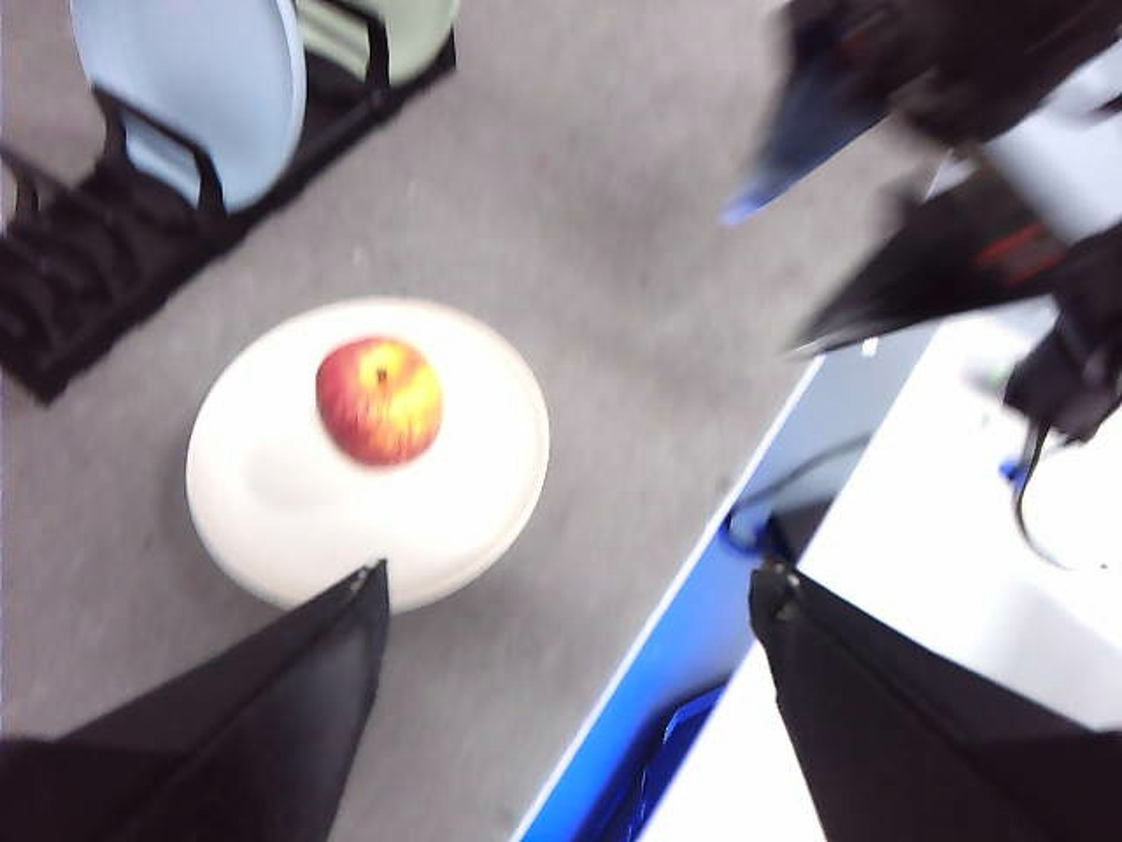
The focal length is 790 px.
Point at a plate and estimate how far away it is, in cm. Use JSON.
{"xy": [290, 516], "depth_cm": 45.1}
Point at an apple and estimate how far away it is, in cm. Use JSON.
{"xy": [379, 399], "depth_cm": 42.8}
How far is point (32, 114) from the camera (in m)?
0.608
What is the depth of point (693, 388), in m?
0.516
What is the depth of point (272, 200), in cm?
56.2
